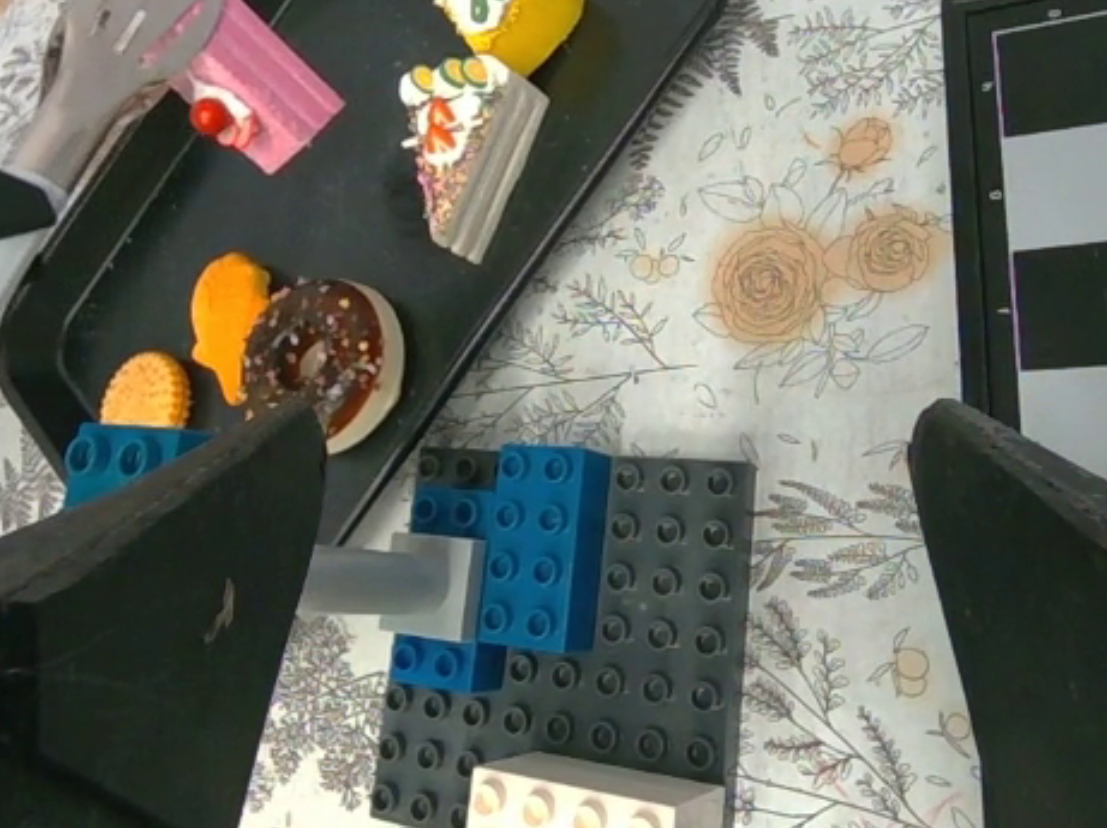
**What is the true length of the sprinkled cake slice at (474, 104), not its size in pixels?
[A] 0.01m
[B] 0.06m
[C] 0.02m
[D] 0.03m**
[B] 0.06m

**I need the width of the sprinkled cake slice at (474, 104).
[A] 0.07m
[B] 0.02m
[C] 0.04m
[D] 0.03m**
[C] 0.04m

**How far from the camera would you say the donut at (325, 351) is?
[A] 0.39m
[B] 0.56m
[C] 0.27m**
[A] 0.39m

